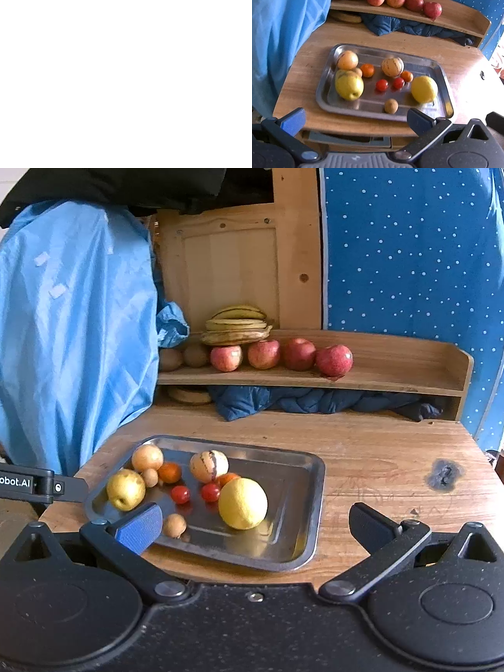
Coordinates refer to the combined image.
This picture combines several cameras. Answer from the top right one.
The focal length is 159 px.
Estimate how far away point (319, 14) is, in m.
0.42
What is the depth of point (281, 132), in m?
0.08
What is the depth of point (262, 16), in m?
0.27
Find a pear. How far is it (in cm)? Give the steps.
Pixel: (348, 85)
Edges: (348, 70), (350, 101)
Size in pixels = √((350 - 348)² + (101 - 70)²) = 31 px
Actual size ≈ 5.7 cm
Depth = focal length · actual size / size in pixels = 159 · 5.7 / 31 = 29.2 cm
